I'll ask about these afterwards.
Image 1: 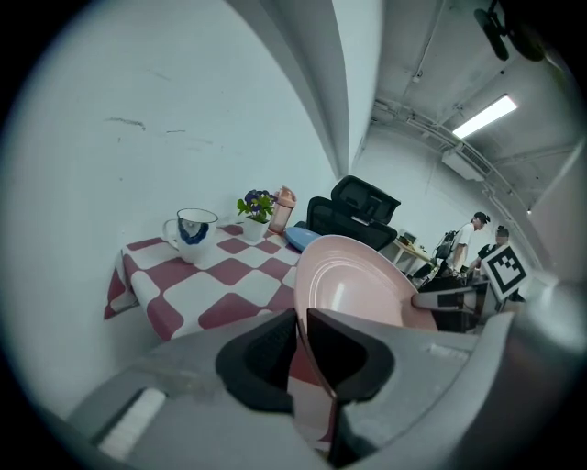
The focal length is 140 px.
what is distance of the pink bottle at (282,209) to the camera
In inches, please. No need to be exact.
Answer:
It's roughly 21 in from the lens.
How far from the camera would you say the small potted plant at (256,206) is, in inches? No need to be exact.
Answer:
I'd estimate 15 in.
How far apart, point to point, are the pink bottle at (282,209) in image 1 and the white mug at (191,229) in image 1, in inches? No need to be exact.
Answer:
About 15 in, straight-line.
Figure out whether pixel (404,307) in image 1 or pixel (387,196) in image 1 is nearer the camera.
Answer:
That's pixel (404,307) in image 1.
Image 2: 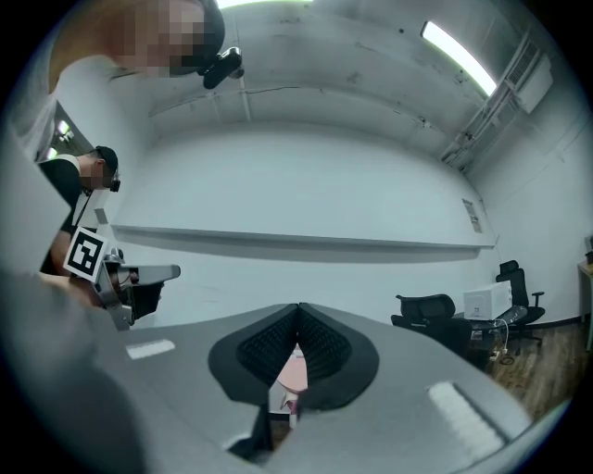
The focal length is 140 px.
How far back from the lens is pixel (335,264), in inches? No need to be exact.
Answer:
Somewhere near 42 in.
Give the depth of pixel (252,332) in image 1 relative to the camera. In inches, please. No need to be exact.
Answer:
Its depth is about 3 in.
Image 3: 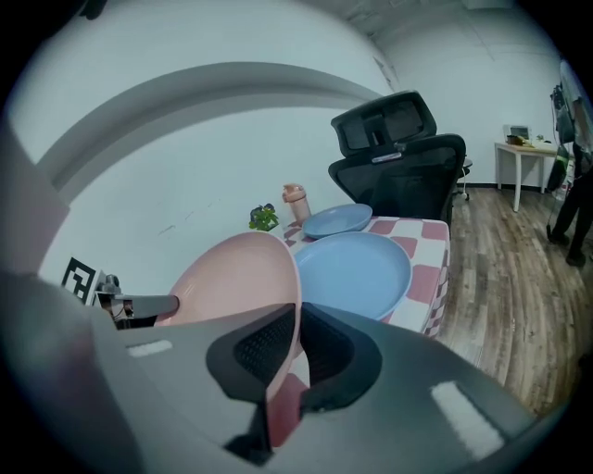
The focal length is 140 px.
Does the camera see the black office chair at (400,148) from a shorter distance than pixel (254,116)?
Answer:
yes
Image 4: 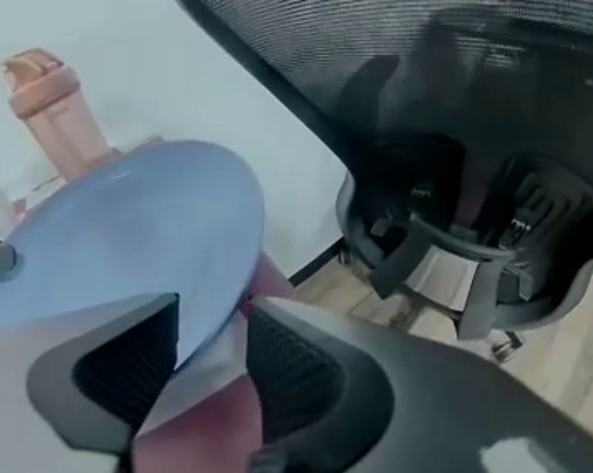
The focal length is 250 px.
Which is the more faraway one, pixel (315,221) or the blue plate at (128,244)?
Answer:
It's pixel (315,221).
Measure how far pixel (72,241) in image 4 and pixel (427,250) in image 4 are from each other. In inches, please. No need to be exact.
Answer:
Estimated: 15 in.
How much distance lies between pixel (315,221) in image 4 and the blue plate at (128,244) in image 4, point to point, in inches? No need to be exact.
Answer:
roughly 26 in
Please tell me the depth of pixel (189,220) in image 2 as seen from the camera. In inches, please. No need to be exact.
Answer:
About 39 in.
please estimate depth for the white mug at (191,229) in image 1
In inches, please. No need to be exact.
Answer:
8 in.
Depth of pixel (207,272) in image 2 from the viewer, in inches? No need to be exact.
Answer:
The depth is 38 in.
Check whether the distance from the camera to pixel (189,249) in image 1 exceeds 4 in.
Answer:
yes
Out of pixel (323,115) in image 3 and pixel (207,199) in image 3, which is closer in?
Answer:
The closer one is pixel (207,199) in image 3.
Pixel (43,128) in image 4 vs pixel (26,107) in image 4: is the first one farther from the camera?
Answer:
yes
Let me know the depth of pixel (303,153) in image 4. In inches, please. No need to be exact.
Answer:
The depth is 24 in.
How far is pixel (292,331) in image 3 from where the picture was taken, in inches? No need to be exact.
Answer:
4 in, roughly.
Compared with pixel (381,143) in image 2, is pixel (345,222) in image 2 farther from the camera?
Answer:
no
